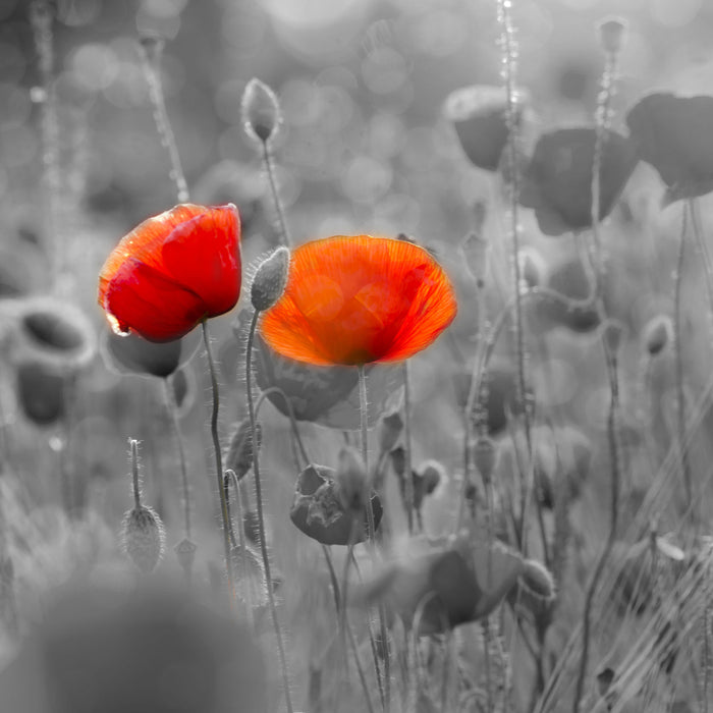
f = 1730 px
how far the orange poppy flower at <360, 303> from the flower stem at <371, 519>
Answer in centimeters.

6.8

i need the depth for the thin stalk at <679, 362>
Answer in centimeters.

72.4

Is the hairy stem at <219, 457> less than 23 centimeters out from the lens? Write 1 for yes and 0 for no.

0

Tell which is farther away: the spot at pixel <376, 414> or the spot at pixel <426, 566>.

spot at pixel <376, 414>

